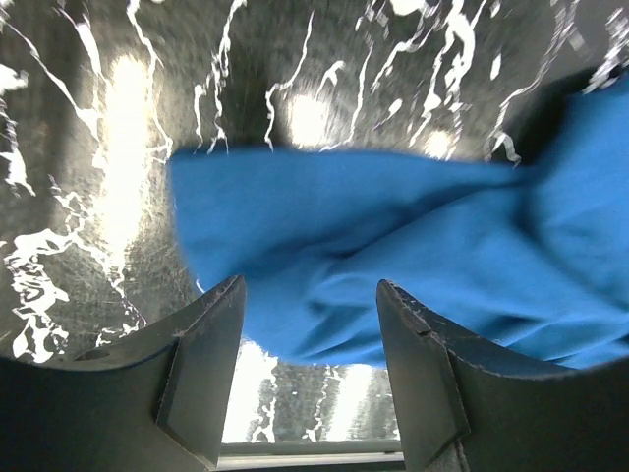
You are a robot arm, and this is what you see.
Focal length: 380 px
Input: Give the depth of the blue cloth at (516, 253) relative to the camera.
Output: about 9.1 in
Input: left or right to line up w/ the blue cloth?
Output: right
